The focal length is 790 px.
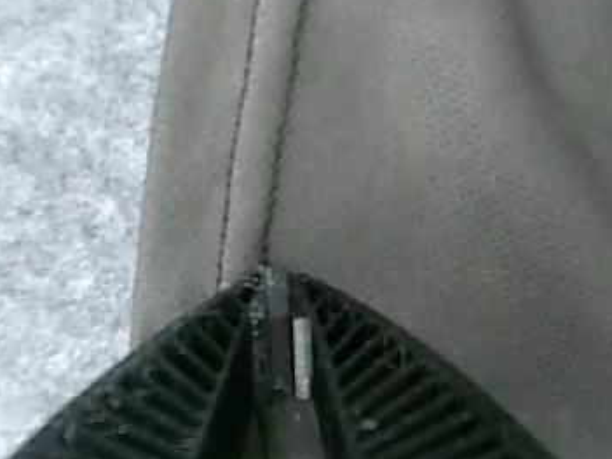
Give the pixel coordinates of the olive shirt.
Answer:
(534,103)

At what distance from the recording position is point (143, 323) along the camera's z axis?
0.127 meters

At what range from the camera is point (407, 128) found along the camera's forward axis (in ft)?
0.396

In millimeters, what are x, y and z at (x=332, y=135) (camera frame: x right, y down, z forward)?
(4, -15, 122)

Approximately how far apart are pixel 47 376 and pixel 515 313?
7.6 centimetres

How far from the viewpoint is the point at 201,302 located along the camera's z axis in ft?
0.414

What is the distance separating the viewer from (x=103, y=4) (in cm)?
11.6

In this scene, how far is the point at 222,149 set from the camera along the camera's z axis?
0.396 feet

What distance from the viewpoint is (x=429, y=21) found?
0.382 feet

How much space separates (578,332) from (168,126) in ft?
0.238

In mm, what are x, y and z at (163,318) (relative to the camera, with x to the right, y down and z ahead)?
(-23, 14, 127)

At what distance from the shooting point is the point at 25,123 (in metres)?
0.120

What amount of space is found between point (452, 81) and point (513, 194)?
0.020 metres

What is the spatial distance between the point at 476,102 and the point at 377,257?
29mm

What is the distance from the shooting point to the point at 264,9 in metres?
0.115
